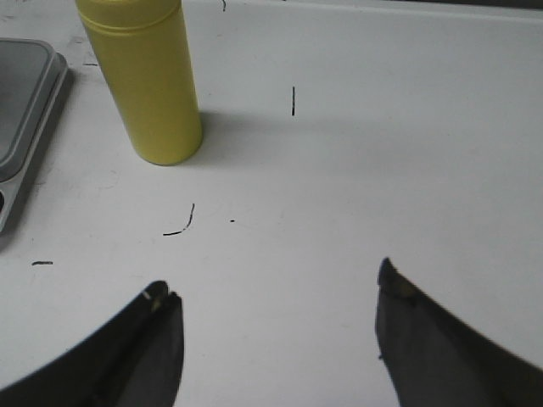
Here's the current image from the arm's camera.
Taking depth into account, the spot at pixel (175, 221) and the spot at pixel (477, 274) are 24 cm apart.
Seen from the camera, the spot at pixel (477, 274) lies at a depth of 33 cm.
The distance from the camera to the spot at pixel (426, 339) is 8 cm.
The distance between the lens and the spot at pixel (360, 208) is 36 cm.
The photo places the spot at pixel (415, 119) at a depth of 41 cm.
